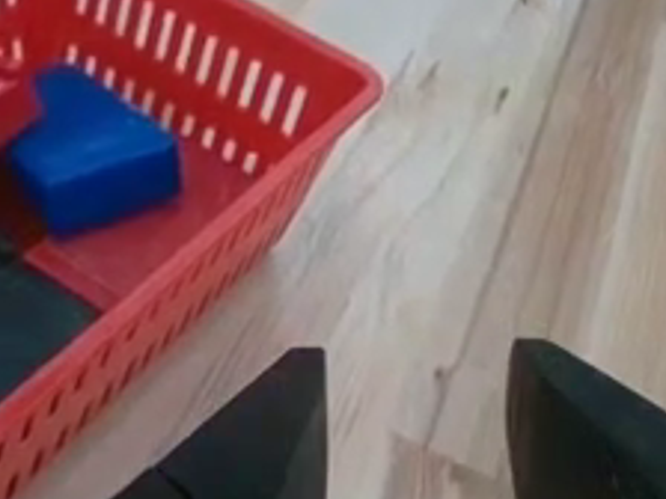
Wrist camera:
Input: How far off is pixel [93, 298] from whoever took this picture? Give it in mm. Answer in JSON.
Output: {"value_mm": 223}
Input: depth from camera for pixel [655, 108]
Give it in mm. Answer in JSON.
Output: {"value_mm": 368}
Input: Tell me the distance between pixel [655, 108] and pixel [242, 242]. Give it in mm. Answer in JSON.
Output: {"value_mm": 211}
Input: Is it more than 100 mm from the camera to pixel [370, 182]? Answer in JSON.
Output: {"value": true}
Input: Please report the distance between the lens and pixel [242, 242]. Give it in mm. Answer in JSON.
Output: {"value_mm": 223}
